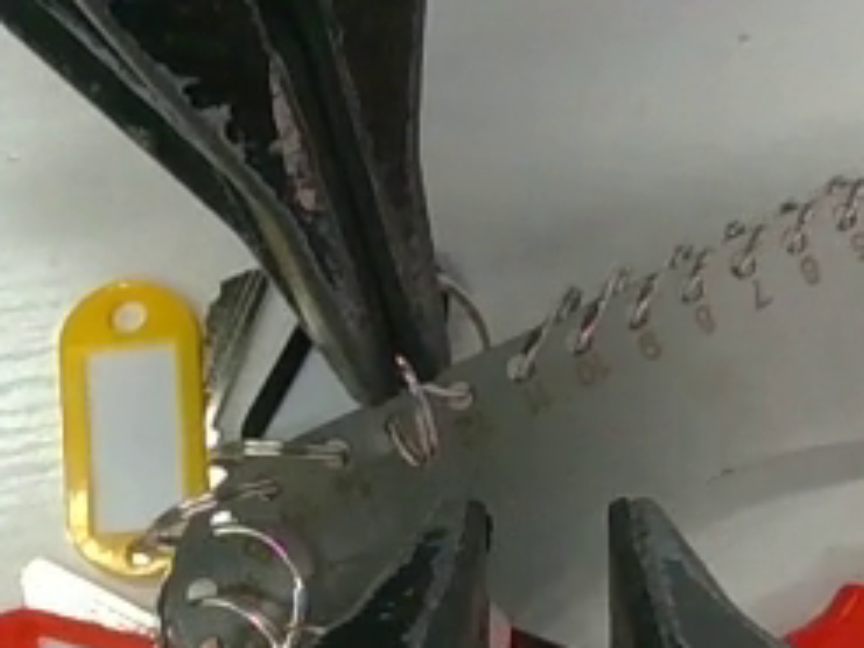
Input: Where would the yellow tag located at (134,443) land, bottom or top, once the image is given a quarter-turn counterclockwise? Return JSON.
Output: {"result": "bottom"}
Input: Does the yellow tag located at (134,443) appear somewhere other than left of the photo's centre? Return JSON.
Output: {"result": "no"}
